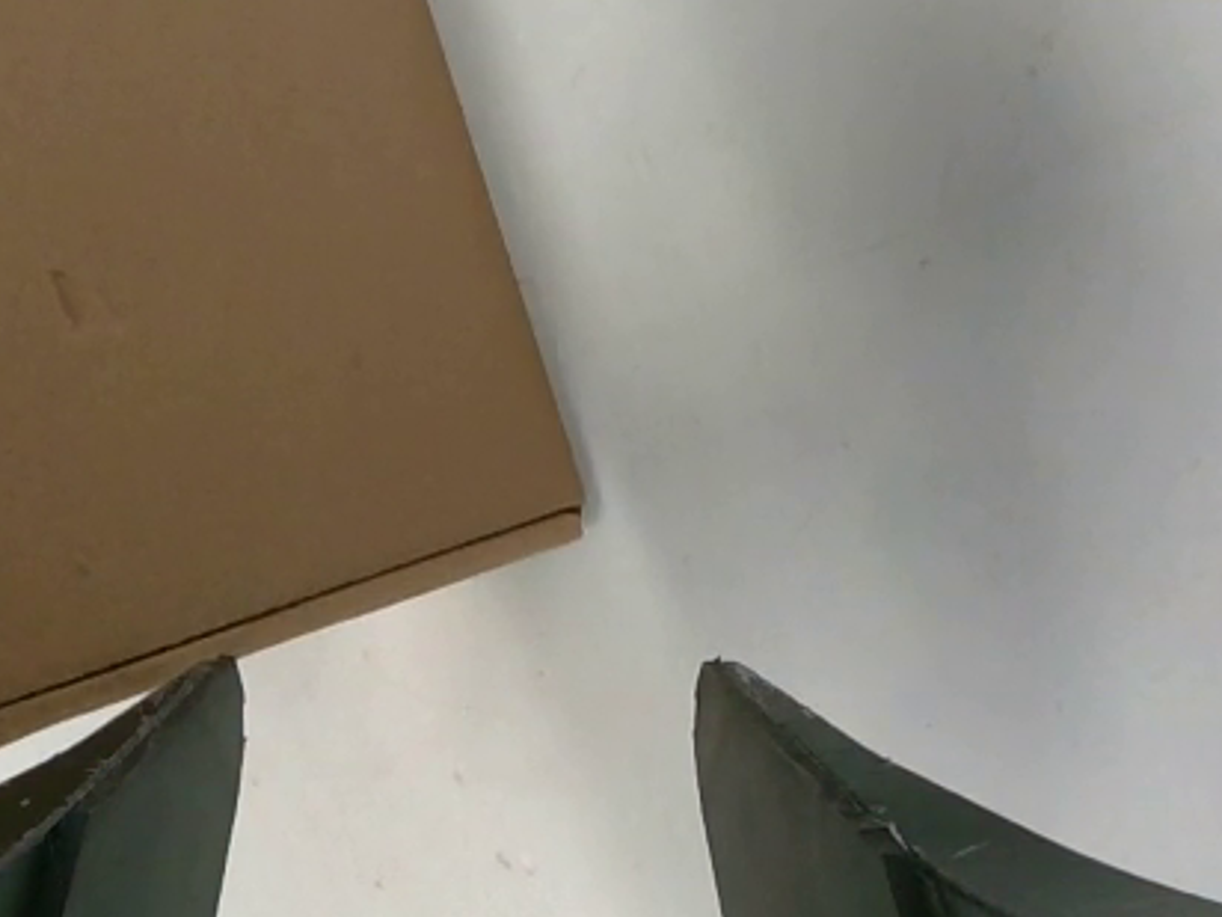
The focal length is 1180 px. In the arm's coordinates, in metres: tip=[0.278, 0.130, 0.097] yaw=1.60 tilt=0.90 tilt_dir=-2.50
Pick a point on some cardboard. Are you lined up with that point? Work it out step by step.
Cardboard: pixel (25, 333)
Going straight down, the gripper lands at: (731, 570)
Error right in the image ~ -0.050 m
Error up in the image ~ 0.044 m
Image right, in the arm's axes = (cos(yaw), sin(yaw)) = (cos(1.60), sin(1.60)) = (-0.029, 1.000)
Image up, in the arm's axes = (-sin(yaw), cos(yaw)) = (-1.000, -0.029)
Move = error right * image right + error up * image up = -0.050 * (-0.029, 1.000) + 0.044 * (-1.000, -0.029) = (-0.043, -0.051) m
New position = tip + move = (0.278, 0.130) + (-0.043, -0.051) = (0.235, 0.079) m
Length of the move = sqrt((-0.043)**2 + (-0.051)**2) = 0.067 m
Lined up (within 0.02 m)? 0.067 >= 0.02, so no
